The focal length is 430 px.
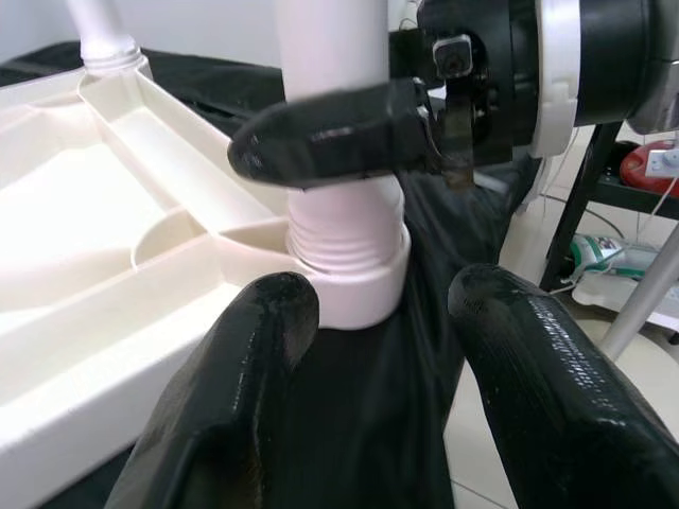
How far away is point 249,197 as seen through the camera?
26.0 cm

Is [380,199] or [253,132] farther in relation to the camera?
[380,199]

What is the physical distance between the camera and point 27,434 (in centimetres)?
13.2

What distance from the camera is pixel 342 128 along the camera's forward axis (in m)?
0.13

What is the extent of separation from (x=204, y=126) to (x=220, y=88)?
15.0 centimetres

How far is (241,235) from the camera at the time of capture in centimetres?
20.1

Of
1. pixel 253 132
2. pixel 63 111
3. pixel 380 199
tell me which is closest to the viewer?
pixel 253 132

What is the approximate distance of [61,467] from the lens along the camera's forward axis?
5.62 inches

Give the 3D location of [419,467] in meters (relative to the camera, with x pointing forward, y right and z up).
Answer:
(0.154, 0.025, -0.076)

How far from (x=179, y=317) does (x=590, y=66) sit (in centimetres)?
17.2

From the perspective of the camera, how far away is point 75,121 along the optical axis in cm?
32.4

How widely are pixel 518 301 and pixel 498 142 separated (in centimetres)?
8.1

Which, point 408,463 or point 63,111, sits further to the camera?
point 63,111

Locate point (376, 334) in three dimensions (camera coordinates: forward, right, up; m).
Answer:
(0.194, 0.012, -0.037)

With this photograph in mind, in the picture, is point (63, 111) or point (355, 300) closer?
point (355, 300)

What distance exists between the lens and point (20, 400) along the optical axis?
6.16 inches

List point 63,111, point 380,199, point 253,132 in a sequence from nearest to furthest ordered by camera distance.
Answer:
point 253,132, point 380,199, point 63,111

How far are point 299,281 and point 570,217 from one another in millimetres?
1009

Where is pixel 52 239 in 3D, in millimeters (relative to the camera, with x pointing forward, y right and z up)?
(237, -161, 6)

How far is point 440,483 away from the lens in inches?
6.04

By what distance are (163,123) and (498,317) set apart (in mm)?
341

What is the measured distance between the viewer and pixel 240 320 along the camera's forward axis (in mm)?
73

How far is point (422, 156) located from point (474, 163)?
0.073 feet
